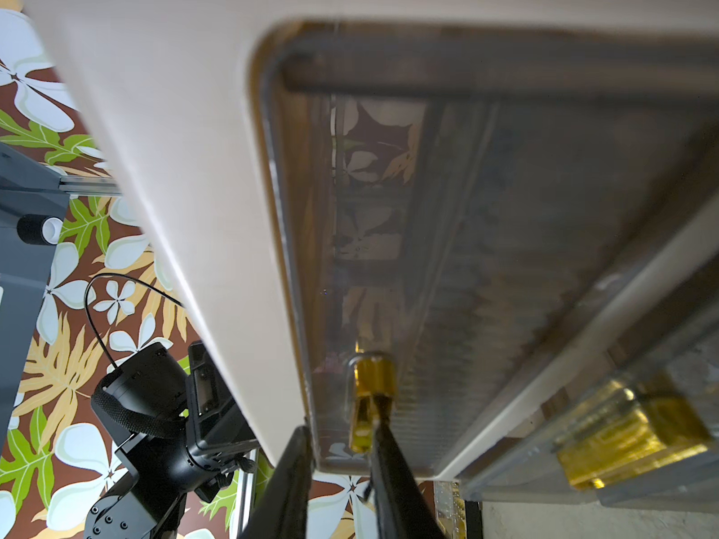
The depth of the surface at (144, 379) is 256 millimetres.
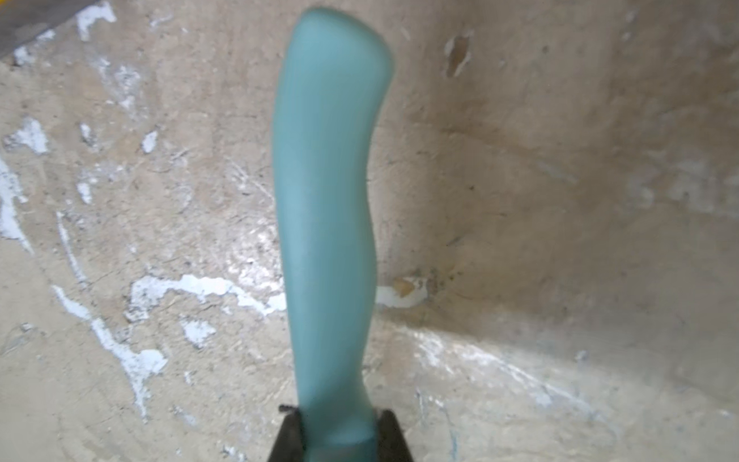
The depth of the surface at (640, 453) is 122 millimetres.
